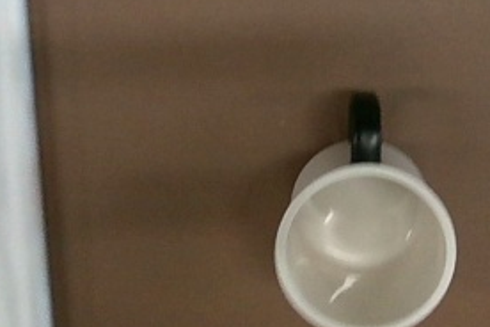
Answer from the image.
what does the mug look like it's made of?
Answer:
glazed ceramic, by the look of it
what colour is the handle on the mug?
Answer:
the handle is black.
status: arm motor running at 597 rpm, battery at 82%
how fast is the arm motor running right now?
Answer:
the arm motor is running at 597 rpm.
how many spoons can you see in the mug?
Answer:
none, it's empty
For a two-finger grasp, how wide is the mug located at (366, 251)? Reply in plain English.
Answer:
Something like 93 mm.
